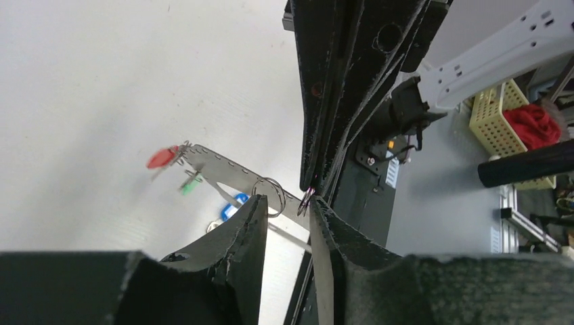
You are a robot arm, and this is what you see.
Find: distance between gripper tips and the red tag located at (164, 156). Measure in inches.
10.9
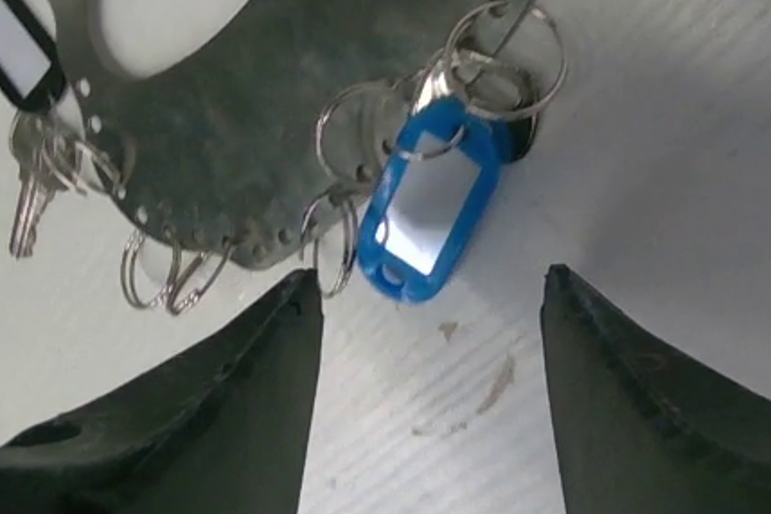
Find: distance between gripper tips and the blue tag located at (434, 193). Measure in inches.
0.8
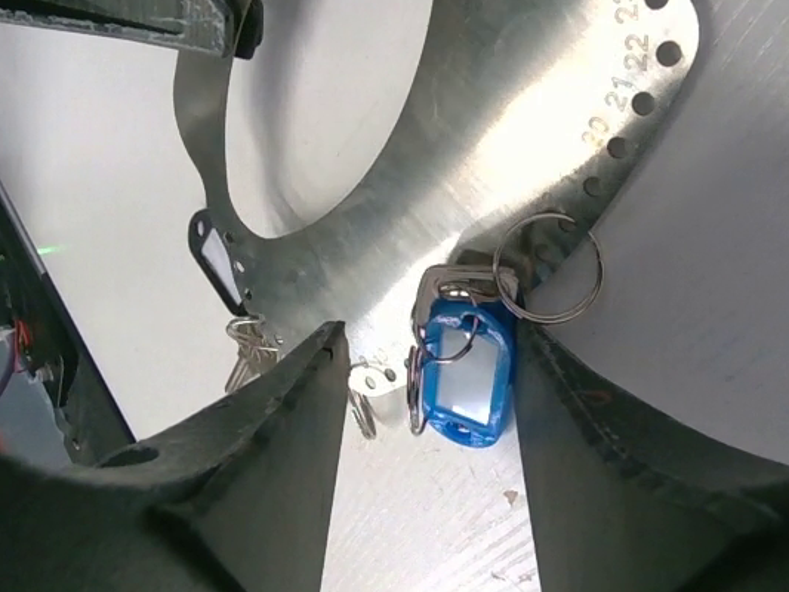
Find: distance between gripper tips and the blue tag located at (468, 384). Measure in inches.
0.6
